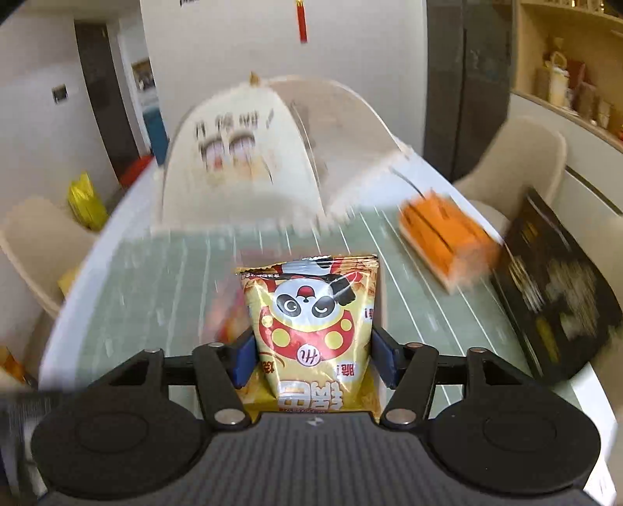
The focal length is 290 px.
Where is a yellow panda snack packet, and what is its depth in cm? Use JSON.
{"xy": [312, 319], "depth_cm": 11.1}
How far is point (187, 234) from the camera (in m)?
0.557
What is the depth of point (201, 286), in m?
0.447
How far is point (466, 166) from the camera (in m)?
1.515
